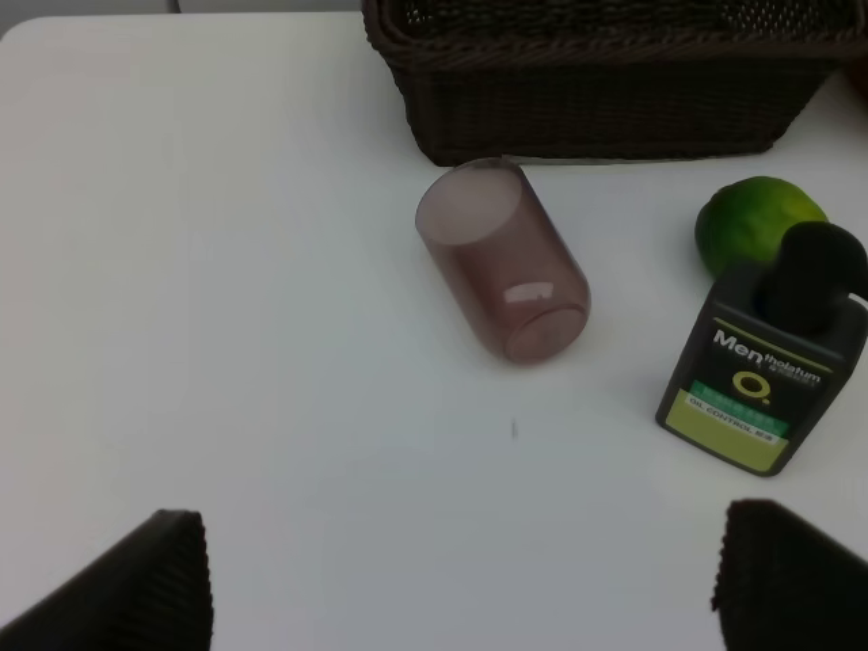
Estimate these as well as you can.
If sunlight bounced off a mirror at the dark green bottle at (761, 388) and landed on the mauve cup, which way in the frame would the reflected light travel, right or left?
Left

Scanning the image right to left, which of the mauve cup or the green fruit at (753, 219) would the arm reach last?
The mauve cup

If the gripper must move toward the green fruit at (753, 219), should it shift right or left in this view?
Right

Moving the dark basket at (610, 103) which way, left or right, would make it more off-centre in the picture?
Right

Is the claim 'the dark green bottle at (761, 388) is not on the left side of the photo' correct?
Yes

